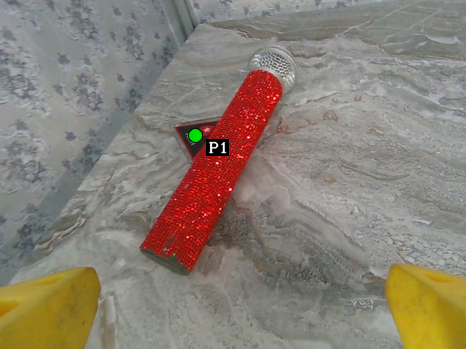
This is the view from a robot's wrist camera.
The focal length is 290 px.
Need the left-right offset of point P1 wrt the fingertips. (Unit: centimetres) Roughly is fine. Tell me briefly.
Estimate: 4 cm left.

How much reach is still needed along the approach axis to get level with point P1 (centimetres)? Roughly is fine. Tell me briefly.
About 21 cm.

